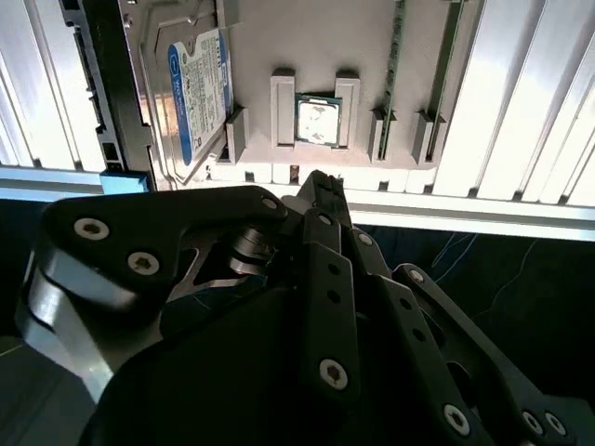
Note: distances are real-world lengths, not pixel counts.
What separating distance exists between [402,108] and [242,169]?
14.3 centimetres

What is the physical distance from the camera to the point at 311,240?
109mm

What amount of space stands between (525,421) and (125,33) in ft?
0.538

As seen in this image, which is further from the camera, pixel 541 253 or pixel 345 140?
pixel 541 253

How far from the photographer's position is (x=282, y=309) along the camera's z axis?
84 millimetres

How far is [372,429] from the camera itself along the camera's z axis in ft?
0.218

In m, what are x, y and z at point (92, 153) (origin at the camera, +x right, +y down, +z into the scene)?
(-0.184, -0.061, 0.328)

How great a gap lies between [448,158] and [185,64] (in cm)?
22.6

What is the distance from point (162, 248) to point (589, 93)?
0.332 m

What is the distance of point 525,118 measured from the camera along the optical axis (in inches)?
11.30

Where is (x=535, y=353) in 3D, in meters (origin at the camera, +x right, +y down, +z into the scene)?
(1.088, 0.601, 1.651)

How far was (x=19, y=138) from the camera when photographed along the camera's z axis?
32.5cm

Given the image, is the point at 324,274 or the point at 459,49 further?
the point at 459,49

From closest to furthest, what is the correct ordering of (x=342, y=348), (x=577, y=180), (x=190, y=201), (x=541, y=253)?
(x=342, y=348) → (x=190, y=201) → (x=577, y=180) → (x=541, y=253)

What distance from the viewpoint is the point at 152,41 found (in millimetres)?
147

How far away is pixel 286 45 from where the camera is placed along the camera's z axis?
264mm

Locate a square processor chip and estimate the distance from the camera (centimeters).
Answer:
[316, 121], 28.3 centimeters

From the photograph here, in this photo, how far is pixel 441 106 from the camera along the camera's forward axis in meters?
0.275
